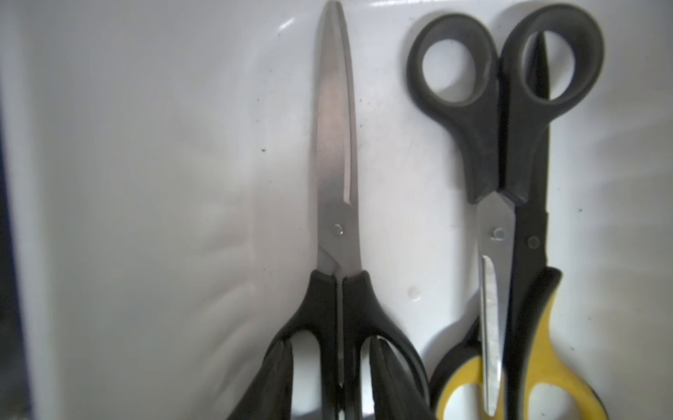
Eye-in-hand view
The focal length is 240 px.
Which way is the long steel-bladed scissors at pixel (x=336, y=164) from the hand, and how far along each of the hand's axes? Right by 1 mm, up by 63 mm, forward by 28 mm
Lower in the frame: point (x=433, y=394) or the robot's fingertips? Point (x=433, y=394)
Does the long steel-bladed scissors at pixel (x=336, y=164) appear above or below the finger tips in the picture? Above
